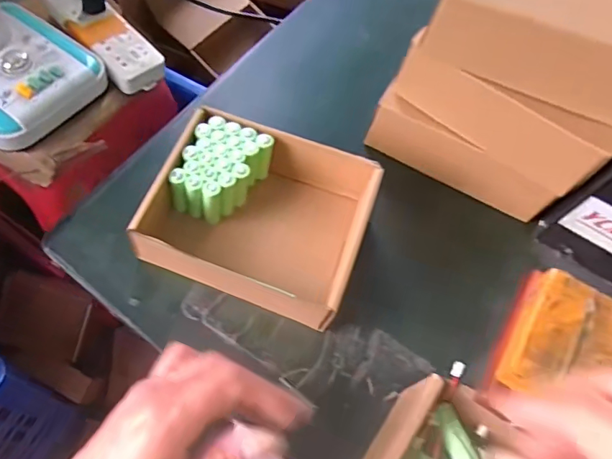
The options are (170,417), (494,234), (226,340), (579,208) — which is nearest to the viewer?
(170,417)

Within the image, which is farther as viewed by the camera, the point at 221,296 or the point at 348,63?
the point at 348,63

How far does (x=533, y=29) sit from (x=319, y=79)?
0.815ft

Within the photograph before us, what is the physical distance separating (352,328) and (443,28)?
23.1 centimetres

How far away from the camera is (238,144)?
396 mm

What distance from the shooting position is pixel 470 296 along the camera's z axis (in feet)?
1.48

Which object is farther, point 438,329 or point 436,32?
point 438,329

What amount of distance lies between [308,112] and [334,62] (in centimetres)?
6.4

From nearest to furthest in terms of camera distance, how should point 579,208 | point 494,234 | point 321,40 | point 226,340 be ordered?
point 226,340 → point 579,208 → point 494,234 → point 321,40

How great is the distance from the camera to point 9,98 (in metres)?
0.58

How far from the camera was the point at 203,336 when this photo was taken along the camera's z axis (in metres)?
0.36

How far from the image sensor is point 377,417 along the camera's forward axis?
13.98 inches

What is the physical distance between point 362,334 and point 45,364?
0.72 m

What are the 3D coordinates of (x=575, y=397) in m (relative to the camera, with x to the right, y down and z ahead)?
(0.101, 0.064, 0.204)

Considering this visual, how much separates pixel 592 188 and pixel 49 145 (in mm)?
626

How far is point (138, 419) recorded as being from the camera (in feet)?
0.70

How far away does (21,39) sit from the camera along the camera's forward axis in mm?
648

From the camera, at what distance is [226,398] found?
22.6cm

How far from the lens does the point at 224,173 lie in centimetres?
37.8

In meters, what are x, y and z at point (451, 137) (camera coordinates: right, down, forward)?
(0.120, -0.079, 0.434)

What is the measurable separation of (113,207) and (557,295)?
1.092ft

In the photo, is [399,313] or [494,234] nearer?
[399,313]

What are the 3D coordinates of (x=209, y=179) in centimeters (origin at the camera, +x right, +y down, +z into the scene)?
(-7.7, -4.0, 37.2)
